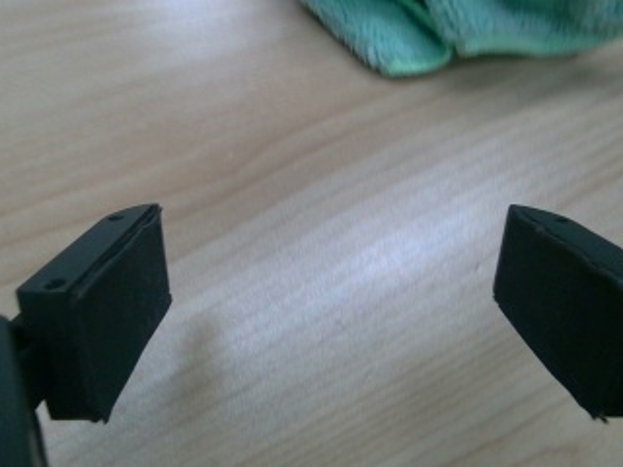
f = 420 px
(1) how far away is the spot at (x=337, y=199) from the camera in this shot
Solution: The depth is 14.6 cm.
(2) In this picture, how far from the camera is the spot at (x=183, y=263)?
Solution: That's 13.1 cm.
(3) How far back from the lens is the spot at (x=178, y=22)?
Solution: About 18.4 cm.
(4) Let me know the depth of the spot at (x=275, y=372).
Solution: It's about 11.8 cm away.
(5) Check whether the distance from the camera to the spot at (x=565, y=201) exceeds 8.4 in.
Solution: no
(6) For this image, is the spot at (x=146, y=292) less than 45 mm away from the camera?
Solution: no
